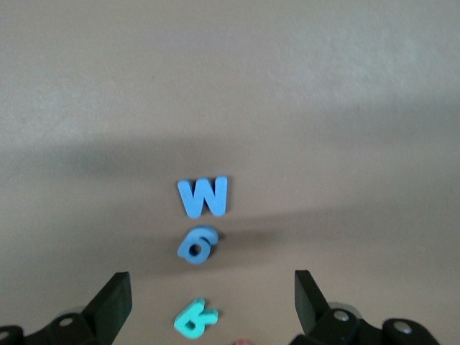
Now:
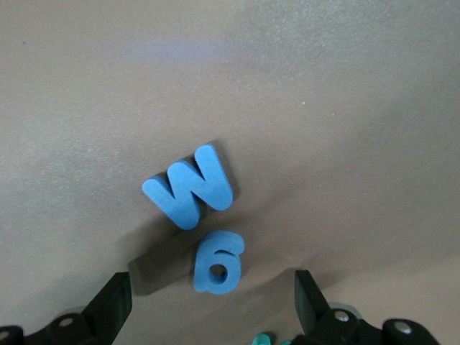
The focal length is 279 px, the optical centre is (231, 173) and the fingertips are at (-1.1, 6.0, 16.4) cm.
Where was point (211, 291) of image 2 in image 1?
[186, 259]
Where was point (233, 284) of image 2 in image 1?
[201, 260]
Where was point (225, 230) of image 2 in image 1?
[212, 227]
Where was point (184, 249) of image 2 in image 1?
[182, 227]
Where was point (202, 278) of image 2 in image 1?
[185, 248]
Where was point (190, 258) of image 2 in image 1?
[183, 234]
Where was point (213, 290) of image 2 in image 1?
[188, 258]
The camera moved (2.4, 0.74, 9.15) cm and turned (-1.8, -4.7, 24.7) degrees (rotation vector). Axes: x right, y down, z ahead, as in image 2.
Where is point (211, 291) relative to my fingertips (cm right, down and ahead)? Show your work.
In image 1: (186, 259)
Lens distortion: small
Without the rotation = (186, 259) rotated by (1.8, 4.7, -24.7) degrees = (246, 255)
Shift in y = 255 - 291 = -36 px
Pixels from centre = 255 - 173 = 82 px
Depth = (focal length * move down - pixels from centre * move ahead) / shift = (279 * 0.74 - 82 * 9.15) / (-36) = (206.46 - 750.3) / (-36) = -543.84 / (-36) = 15.1 cm
Right of the camera = (x - centre x) * depth / focal length = (211 - 231) * 15.1 / 279 = -1.1 cm
Down from the camera = (y - centre y) * depth / focal length = (291 - 173) * 15.1 / 279 = 6.4 cm
Offset = (right, down, depth) - fingertips = (-1.1, 6.4, 15.1) - (-1.1, 6.0, 16.4) = (0.0, 0.4, -1.3) cm
Would closing now pinch that exact spot? yes
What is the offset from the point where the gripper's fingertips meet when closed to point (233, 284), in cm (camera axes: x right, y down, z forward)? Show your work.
In image 1: (201, 260)
Lens distortion: small
Without the rotation = (201, 260) rotated by (1.8, 4.7, -24.7) degrees = (260, 250)
Shift in y = 250 - 284 = -34 px
Pixels from centre = 250 - 173 = 77 px
Depth = (focal length * move down - pixels from centre * move ahead) / shift = (279 * 0.74 - 77 * 9.15) / (-34) = (206.46 - 704.55) / (-34) = -498.09 / (-34) = 14.6 cm
Right of the camera = (x - centre x) * depth / focal length = (233 - 231) * 14.6 / 279 = 0.1 cm
Down from the camera = (y - centre y) * depth / focal length = (284 - 173) * 14.6 / 279 = 5.8 cm
Offset = (right, down, depth) - fingertips = (0.1, 5.8, 14.6) - (-1.1, 6.0, 16.4) = (1.2, -0.2, -1.8) cm
Would closing now pinch that exact spot? yes
